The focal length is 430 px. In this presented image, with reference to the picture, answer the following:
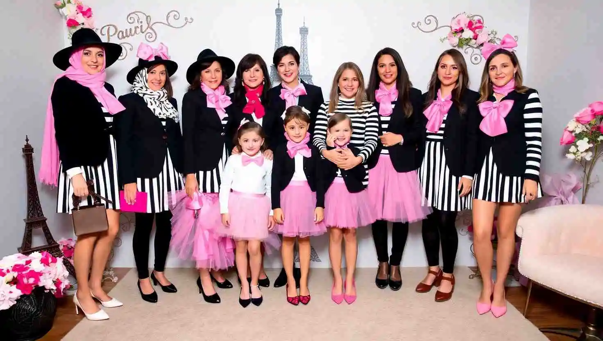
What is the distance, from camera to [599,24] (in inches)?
113

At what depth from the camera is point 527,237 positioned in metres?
2.58

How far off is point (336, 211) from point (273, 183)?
0.45 m

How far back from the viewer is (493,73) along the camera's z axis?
2.67 meters

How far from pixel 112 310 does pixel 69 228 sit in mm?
1067

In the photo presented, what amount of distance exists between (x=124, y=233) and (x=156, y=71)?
1.58 m

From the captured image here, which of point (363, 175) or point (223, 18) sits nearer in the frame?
point (363, 175)

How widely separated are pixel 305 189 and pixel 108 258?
1.81 meters

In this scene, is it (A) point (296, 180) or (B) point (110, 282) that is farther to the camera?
(B) point (110, 282)

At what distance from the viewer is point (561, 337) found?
2.55 metres

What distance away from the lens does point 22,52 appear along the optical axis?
3047 mm

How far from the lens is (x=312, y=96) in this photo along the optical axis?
10.0ft

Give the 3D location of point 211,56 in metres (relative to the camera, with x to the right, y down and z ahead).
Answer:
(-0.61, -0.78, 2.90)

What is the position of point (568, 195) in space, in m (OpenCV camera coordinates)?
(1.86, 0.18, 2.97)

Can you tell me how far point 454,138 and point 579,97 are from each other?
1.06 meters

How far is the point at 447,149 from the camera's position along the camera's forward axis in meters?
2.84

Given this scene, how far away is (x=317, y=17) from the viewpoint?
351 cm

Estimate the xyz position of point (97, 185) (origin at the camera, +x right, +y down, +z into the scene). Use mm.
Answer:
(-1312, 94, 2740)

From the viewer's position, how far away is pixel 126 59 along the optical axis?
354 cm

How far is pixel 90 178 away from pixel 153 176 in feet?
1.24
